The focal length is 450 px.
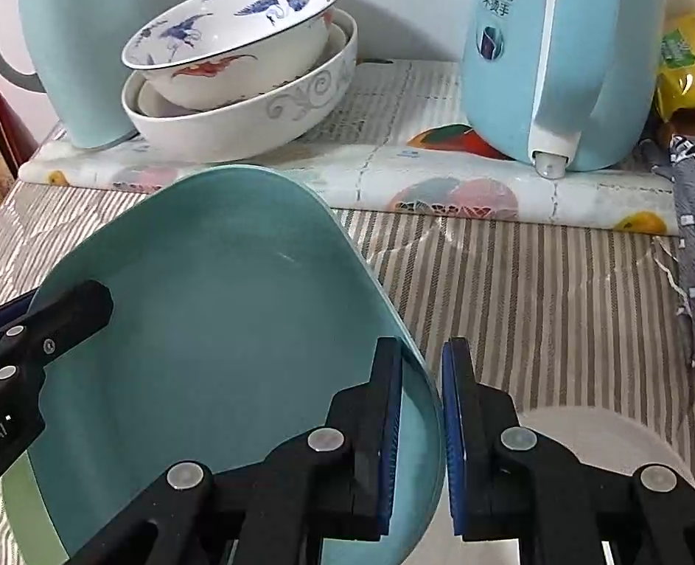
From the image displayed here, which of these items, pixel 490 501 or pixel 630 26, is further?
pixel 630 26

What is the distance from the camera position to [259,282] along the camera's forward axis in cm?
15.5

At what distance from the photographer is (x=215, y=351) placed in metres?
0.155

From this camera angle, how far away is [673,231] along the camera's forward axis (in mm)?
232

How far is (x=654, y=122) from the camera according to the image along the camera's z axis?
0.893 feet

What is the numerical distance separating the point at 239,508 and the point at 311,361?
75 mm

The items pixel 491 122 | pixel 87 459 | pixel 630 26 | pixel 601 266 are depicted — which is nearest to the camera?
pixel 87 459

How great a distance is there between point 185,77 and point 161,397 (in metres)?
0.204

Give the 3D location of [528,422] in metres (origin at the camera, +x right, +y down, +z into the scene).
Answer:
(0.068, 0.056, 0.160)

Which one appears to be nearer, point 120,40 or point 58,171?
point 120,40

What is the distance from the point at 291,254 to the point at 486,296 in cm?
14.5

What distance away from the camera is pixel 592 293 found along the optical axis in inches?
9.49

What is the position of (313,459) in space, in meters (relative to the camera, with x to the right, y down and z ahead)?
(-0.007, 0.031, 0.075)

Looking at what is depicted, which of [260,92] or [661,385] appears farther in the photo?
[260,92]

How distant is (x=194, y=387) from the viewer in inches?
6.05

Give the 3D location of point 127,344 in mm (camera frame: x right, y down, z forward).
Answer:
(-86, 25, 161)

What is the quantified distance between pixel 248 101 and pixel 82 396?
7.46 inches

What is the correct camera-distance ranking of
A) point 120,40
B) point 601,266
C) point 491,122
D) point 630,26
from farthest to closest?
point 120,40, point 491,122, point 601,266, point 630,26

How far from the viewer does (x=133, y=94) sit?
31.3 centimetres

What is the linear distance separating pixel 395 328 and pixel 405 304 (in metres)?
0.143

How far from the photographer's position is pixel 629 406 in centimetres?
20.3

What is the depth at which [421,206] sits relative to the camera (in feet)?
0.905
